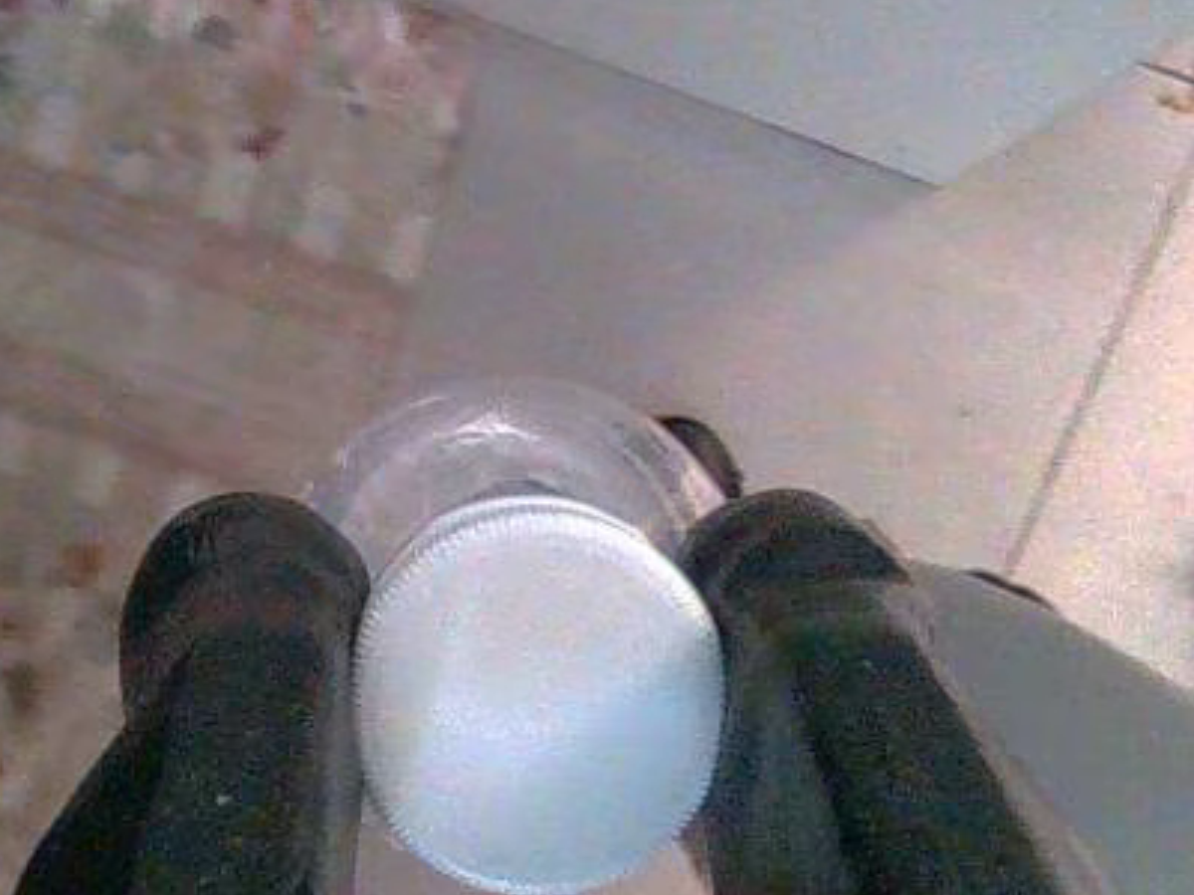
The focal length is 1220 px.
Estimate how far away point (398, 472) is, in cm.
11.7
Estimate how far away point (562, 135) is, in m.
0.618
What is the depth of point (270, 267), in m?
0.640
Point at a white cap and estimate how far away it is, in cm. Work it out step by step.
Location: (541, 666)
Opposite edges: (538, 496), (538, 893)
Size in pixels = 893 − 496 = 397 px
Physical size ≈ 2.9 cm
Depth = focal length × physical size / size in pixels = 1220 × 2.9 / 397 = 8.9 cm
